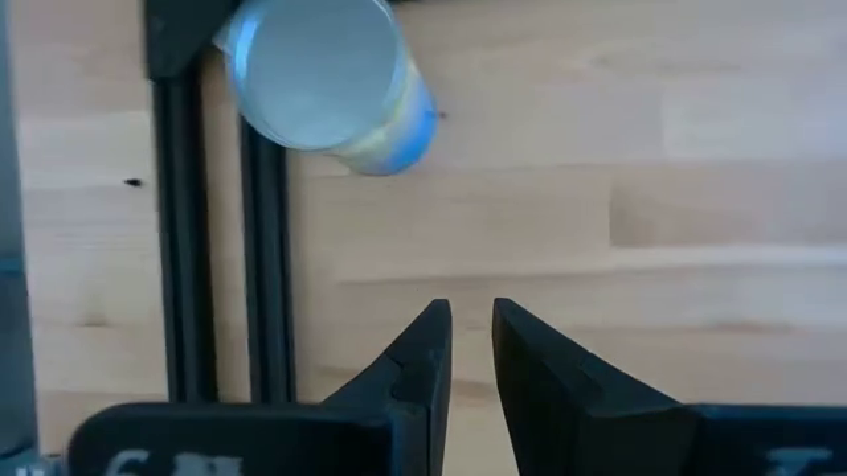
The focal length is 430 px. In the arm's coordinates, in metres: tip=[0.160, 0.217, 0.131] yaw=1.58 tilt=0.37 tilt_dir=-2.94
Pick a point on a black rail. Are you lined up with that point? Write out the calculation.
Black rail: pixel (187, 238)
Going straight down, the gripper lands at: (463, 277)
Gap right in the picture ~ -0.166 m
Gap up in the picture ~ 0.025 m
Picture right, in the arm's axes = (cos(yaw), sin(yaw)) = (cos(1.58), sin(1.58)) = (-0.009, 1.000)
Picture up, in the arm's axes = (-sin(yaw), cos(yaw)) = (-1.000, -0.009)
Move = gap right * picture right + gap up * picture up = -0.166 * (-0.009, 1.000) + 0.025 * (-1.000, -0.009) = (-0.024, -0.166) m
Target = tip + move = (0.160, 0.217) + (-0.024, -0.166) = (0.136, 0.051) m
Length of the move = sqrt((-0.024)**2 + (-0.166)**2) = 0.168 m
Lined up (within 0.02 m)? 0.168 >= 0.02, so no
